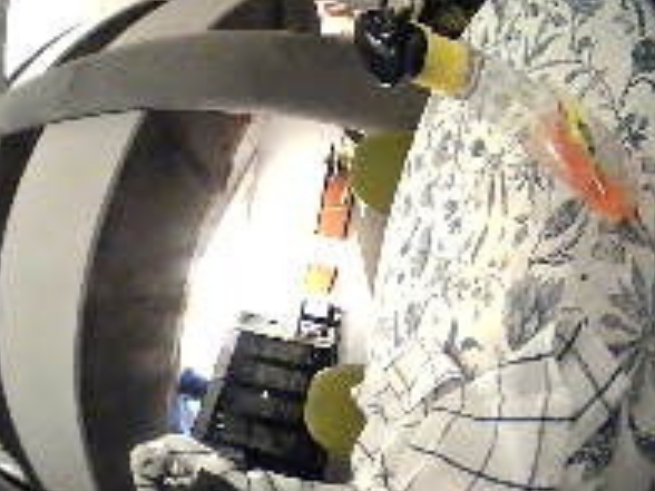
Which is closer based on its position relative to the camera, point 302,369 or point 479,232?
point 479,232

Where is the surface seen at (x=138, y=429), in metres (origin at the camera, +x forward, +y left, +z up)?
(1.803, 2.000, -1.974)

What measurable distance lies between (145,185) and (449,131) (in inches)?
83.46

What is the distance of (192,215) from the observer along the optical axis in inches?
99.60

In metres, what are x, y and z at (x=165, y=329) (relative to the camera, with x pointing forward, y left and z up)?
(2.329, 1.772, -0.897)

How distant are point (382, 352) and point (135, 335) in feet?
7.682

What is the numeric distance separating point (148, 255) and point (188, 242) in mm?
663

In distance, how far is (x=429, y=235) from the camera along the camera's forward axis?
19.99 inches

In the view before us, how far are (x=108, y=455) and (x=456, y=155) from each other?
10.584 feet

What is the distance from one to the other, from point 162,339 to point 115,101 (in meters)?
2.375

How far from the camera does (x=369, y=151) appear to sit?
152.9cm

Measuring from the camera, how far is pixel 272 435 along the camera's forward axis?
3099 millimetres

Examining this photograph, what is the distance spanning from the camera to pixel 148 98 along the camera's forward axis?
4.644ft

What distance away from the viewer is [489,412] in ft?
0.649

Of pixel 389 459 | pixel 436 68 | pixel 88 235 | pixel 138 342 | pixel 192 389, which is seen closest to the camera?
pixel 436 68

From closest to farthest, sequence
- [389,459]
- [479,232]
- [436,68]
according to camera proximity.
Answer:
[436,68] → [389,459] → [479,232]

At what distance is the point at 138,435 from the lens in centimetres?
178.7

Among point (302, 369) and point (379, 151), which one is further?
point (302, 369)

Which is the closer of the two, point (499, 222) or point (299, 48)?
point (499, 222)

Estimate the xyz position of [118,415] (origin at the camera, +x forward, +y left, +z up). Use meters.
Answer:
(1.531, 1.937, -1.586)

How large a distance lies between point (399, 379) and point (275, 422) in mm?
3844

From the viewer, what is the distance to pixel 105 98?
133.0 centimetres

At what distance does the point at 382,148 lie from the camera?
1.548 m
